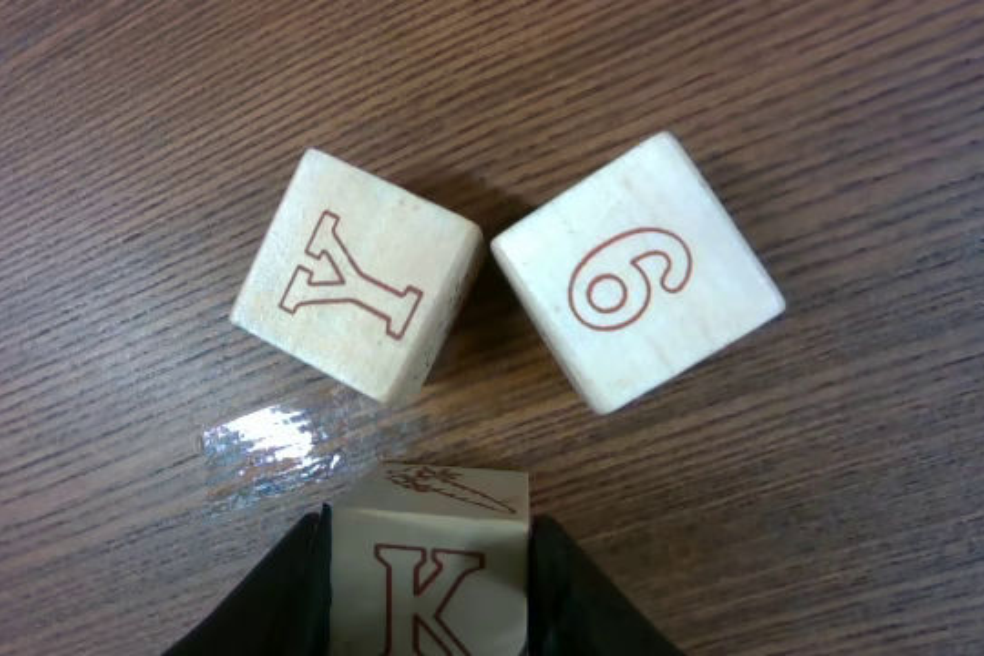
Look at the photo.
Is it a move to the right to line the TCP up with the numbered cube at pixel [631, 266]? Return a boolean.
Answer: True
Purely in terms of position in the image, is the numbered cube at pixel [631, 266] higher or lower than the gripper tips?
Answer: Higher.
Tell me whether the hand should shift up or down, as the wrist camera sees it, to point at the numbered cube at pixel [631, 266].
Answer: Up.
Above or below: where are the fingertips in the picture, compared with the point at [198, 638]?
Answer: Above.
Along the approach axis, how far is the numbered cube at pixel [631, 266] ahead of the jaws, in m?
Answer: 0.007m.
